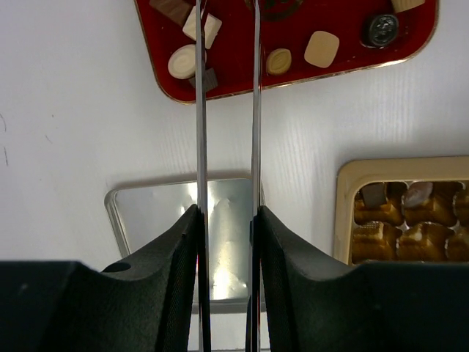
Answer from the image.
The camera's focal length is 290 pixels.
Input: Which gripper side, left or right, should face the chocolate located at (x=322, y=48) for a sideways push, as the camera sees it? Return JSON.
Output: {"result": "right"}
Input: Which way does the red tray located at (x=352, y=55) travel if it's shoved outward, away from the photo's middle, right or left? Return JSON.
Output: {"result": "right"}
